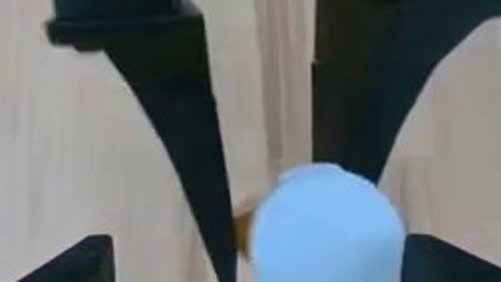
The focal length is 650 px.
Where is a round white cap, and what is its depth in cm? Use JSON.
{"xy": [329, 235], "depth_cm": 10.9}
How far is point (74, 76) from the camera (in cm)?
34.7
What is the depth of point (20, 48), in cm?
34.7
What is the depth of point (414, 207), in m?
0.349
